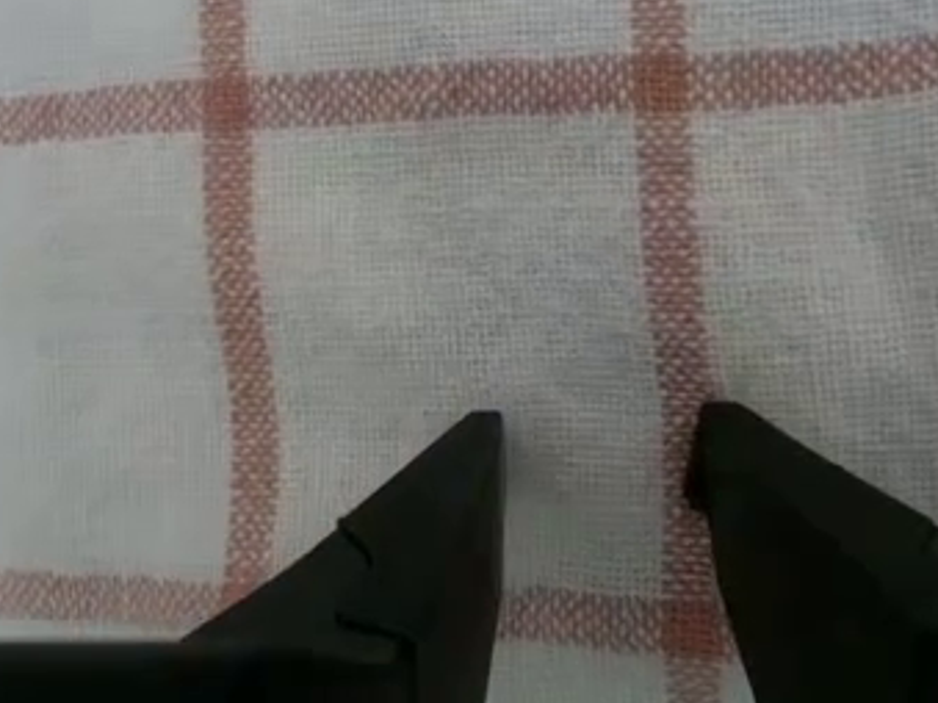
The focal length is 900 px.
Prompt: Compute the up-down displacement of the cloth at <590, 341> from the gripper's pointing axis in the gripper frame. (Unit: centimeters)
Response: 1.5 cm up.

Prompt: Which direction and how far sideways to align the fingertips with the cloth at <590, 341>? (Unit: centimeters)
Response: 0.3 cm left.

